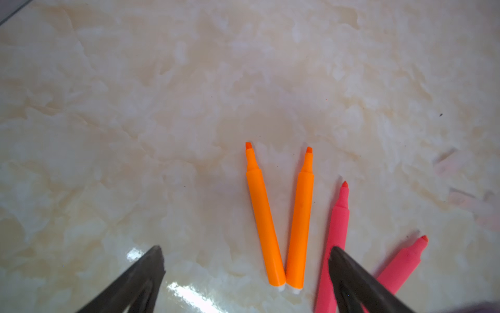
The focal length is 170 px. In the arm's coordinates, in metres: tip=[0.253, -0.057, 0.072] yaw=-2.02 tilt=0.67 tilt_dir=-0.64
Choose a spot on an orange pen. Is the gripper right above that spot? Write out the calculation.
Orange pen: pixel (273, 262)
Spot straight below the gripper: (230, 231)
Gap right in the picture ≈ 0.038 m
Gap up in the picture ≈ -0.024 m
Picture right, in the arm's axes = (cos(yaw), sin(yaw)) = (cos(-2.02), sin(-2.02)) = (-0.434, -0.901)
Picture up, in the arm's axes = (-sin(yaw), cos(yaw)) = (0.901, -0.434)
Move = gap right × picture right + gap up × picture up = 0.038 × (-0.434, -0.901) + (-0.024) × (0.901, -0.434) = (-0.038, -0.024) m
Goal = tip + move = (0.253, -0.057) + (-0.038, -0.024) = (0.215, -0.081) m
Length of the move = √((-0.038)² + (-0.024)²) = 0.045 m
Lined up (within 0.02 m)? 0.045 ≥ 0.02, so no
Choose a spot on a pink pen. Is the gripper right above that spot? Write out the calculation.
Pink pen: pixel (339, 221)
Spot straight below the gripper: (230, 231)
Gap right in the picture ≈ 0.103 m
Gap up in the picture ≈ 0.008 m
Picture right, in the arm's axes = (cos(yaw), sin(yaw)) = (cos(-2.02), sin(-2.02)) = (-0.434, -0.901)
Picture up, in the arm's axes = (-sin(yaw), cos(yaw)) = (0.901, -0.434)
Move = gap right × picture right + gap up × picture up = 0.103 × (-0.434, -0.901) + 0.008 × (0.901, -0.434) = (-0.037, -0.096) m
Goal = tip + move = (0.253, -0.057) + (-0.037, -0.096) = (0.216, -0.153) m
Length of the move = √((-0.037)² + (-0.096)²) = 0.103 m
Lined up (within 0.02 m)? 0.103 ≥ 0.02, so no
